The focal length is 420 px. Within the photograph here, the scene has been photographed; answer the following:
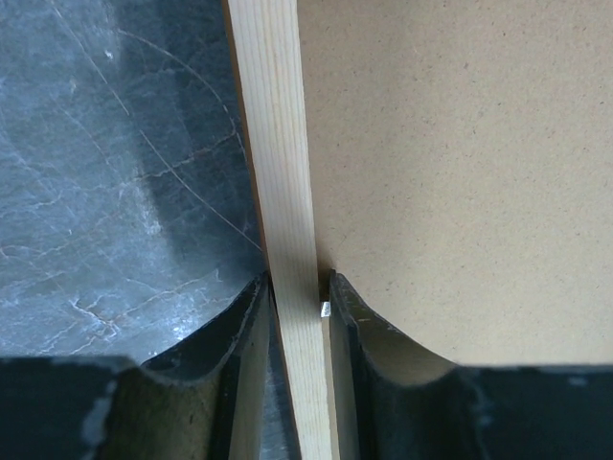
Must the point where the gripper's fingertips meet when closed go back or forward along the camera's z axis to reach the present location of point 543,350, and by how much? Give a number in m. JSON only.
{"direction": "forward", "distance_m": 0.068}

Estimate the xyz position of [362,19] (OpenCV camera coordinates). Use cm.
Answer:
(1.5, -5.7, 11.2)

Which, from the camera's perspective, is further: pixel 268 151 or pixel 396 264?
pixel 396 264

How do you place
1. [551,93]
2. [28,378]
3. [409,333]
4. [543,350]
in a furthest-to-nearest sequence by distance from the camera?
[543,350] > [409,333] > [551,93] > [28,378]

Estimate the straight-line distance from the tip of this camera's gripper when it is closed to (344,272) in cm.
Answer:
1.9

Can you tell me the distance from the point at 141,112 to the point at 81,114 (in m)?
0.01

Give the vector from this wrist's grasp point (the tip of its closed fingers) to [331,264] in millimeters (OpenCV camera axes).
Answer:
(12, -6, 5)

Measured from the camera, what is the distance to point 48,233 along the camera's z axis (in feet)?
0.41

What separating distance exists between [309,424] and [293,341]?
0.06 m

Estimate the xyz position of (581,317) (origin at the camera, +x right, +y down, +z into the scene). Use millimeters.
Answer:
(140, 45, 209)

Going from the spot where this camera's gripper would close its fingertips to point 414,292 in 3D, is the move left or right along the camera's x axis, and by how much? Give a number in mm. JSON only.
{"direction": "right", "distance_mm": 47}

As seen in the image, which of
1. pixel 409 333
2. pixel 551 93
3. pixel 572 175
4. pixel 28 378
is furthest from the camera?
pixel 409 333

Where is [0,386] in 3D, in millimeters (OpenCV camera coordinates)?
(-24, 12, 32)

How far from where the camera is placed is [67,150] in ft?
0.38

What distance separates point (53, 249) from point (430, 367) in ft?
0.38

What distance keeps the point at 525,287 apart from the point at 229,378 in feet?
0.54

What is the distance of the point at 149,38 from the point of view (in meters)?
0.10

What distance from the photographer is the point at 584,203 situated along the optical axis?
166mm

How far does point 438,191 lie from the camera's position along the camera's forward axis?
14.7cm

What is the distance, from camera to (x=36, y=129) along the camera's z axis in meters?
0.11

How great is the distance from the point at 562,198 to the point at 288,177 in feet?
0.38

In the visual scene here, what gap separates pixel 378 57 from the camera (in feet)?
0.39

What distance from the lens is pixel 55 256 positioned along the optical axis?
130 millimetres

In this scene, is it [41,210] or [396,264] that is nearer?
[41,210]

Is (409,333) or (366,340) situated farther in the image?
(409,333)

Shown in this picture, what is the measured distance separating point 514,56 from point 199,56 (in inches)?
3.69

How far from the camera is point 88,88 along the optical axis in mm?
107
